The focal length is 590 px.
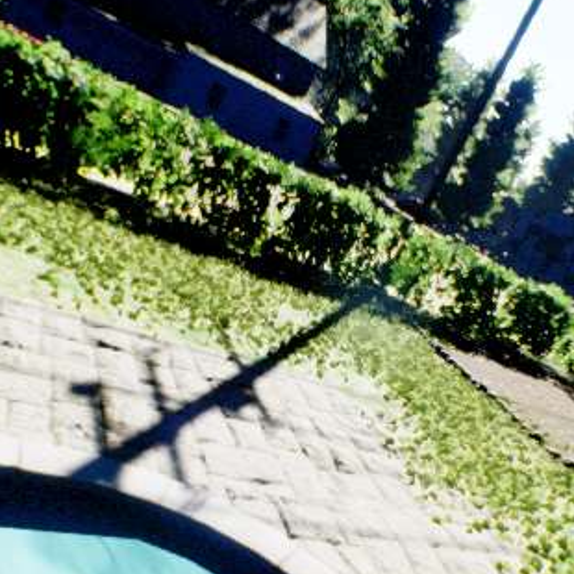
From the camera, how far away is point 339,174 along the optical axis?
4305cm

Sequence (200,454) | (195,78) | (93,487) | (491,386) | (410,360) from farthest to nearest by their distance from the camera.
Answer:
(195,78)
(491,386)
(410,360)
(200,454)
(93,487)

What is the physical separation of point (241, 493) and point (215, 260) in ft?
20.9

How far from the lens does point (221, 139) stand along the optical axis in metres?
11.0

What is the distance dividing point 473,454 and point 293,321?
3440mm

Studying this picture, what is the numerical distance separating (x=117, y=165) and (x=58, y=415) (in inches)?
277

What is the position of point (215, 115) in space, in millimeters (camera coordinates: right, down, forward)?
(-4609, -10950, 42052)

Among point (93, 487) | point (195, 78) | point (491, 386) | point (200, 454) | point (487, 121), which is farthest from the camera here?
point (487, 121)

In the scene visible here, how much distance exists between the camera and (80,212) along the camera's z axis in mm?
9272

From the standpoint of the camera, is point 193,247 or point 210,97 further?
point 210,97

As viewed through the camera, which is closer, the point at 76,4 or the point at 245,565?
the point at 245,565

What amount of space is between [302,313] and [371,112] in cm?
3321

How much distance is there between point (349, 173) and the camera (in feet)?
135

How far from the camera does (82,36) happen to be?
4261cm

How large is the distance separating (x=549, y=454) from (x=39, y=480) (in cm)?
754

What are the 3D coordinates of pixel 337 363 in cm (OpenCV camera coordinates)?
(73, 111, 818)

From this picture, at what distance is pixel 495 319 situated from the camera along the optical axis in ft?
47.8

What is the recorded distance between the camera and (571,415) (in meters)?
11.9

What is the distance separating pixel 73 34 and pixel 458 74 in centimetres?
5188

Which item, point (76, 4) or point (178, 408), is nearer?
point (178, 408)

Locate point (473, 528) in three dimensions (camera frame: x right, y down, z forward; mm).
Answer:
(1828, 2366, 5419)

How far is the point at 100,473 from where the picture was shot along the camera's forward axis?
3838 mm

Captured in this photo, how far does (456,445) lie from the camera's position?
7.07 metres
